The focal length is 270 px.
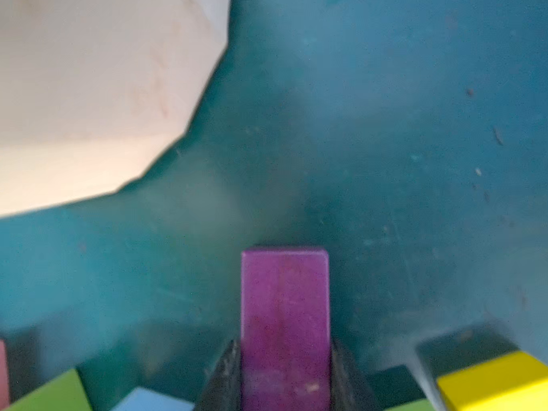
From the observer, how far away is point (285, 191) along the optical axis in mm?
101

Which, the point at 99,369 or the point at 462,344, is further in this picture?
the point at 99,369

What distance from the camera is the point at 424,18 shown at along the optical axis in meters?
0.097

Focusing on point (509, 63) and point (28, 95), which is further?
point (509, 63)

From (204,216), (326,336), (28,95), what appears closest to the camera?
(28,95)

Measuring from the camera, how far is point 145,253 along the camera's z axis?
0.359 feet

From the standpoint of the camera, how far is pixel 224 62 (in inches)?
4.24

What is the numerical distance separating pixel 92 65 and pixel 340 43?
0.082 m

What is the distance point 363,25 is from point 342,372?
0.111 meters

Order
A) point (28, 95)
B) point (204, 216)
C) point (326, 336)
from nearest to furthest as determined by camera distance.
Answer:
point (28, 95), point (326, 336), point (204, 216)

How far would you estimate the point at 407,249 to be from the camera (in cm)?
9.3

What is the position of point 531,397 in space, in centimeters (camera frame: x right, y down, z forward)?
(6.9, 4.8, 7.1)

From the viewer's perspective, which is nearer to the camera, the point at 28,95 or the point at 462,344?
the point at 28,95

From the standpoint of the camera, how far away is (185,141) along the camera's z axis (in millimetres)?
109

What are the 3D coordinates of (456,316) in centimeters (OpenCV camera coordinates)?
(6.2, 3.5, 9.0)

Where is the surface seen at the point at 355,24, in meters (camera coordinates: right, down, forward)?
(0.031, -0.064, 0.100)

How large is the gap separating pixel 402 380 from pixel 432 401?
1.1 cm

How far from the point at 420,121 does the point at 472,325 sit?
0.221ft

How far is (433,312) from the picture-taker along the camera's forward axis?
0.297ft

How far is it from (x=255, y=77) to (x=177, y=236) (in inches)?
2.59

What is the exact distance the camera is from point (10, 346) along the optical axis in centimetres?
11.6

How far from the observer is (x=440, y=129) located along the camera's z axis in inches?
3.72

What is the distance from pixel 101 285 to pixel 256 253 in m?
0.072
